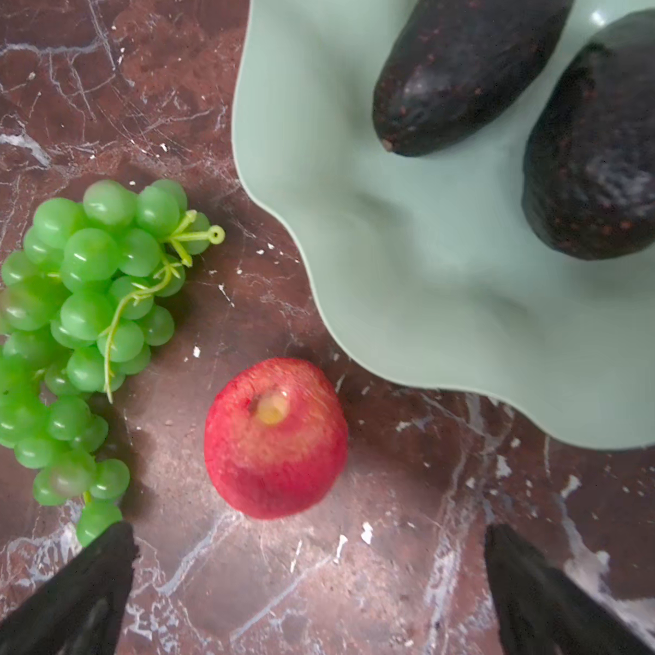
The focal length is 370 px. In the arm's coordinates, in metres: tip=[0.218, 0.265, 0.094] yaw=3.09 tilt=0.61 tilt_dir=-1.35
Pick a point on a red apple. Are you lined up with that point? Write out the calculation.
Red apple: pixel (275, 440)
Where the gripper would land if lowered vertically: (319, 493)
Offset right in the picture ≈ -0.015 m
Offset up in the picture ≈ 0.017 m
Picture right, in the arm's axes = (cos(yaw), sin(yaw)) = (cos(3.09), sin(3.09)) = (-0.999, 0.052)
Picture up, in the arm's axes = (-sin(yaw), cos(yaw)) = (-0.052, -0.999)
Move = offset right × picture right + offset up × picture up = -0.015 × (-0.999, 0.052) + 0.017 × (-0.052, -0.999) = (0.014, -0.018) m
Target = tip + move = (0.218, 0.265) + (0.014, -0.018) = (0.232, 0.247) m
Distance to move = √(0.014² + (-0.018)²) = 0.023 m
Lined up (within 0.02 m)? 0.023 ≥ 0.02, so no
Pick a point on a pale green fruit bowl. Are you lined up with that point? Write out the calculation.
Pale green fruit bowl: pixel (474, 295)
Where the gripper would land if lowered vertically: (319, 493)
Offset right in the picture ≈ 0.064 m
Offset up in the picture ≈ 0.071 m
Picture right, in the arm's axes = (cos(yaw), sin(yaw)) = (cos(3.09), sin(3.09)) = (-0.999, 0.052)
Picture up, in the arm's axes = (-sin(yaw), cos(yaw)) = (-0.052, -0.999)
Move = offset right × picture right + offset up × picture up = 0.064 × (-0.999, 0.052) + 0.071 × (-0.052, -0.999) = (-0.068, -0.068) m
Target = tip + move = (0.218, 0.265) + (-0.068, -0.068) = (0.150, 0.197) m
Distance to move = √((-0.068)² + (-0.068)²) = 0.096 m
Lined up (within 0.02 m)? 0.096 ≥ 0.02, so no
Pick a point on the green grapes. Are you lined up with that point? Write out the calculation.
Green grapes: pixel (78, 329)
Where the gripper would land if lowered vertically: (319, 493)
Offset right in the picture ≈ -0.092 m
Offset up in the picture ≈ 0.056 m
Picture right, in the arm's axes = (cos(yaw), sin(yaw)) = (cos(3.09), sin(3.09)) = (-0.999, 0.052)
Picture up, in the arm's axes = (-sin(yaw), cos(yaw)) = (-0.052, -0.999)
Move = offset right × picture right + offset up × picture up = -0.092 × (-0.999, 0.052) + 0.056 × (-0.052, -0.999) = (0.089, -0.061) m
Target = tip + move = (0.218, 0.265) + (0.089, -0.061) = (0.307, 0.204) m
Distance to move = √(0.089² + (-0.061)²) = 0.108 m
Lined up (within 0.02 m)? 0.108 ≥ 0.02, so no
